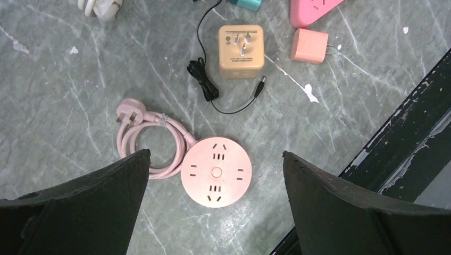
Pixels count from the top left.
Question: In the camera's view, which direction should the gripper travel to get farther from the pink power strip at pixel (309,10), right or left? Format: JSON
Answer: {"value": "left"}

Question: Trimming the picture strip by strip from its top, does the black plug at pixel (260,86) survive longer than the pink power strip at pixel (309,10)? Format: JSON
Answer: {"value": "yes"}

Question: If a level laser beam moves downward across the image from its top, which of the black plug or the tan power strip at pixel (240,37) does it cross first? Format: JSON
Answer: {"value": "the tan power strip"}

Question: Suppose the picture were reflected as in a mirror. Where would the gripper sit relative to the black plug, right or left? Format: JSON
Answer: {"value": "right"}

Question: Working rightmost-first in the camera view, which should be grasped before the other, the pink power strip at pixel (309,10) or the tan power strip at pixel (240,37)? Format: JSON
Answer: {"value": "the pink power strip"}

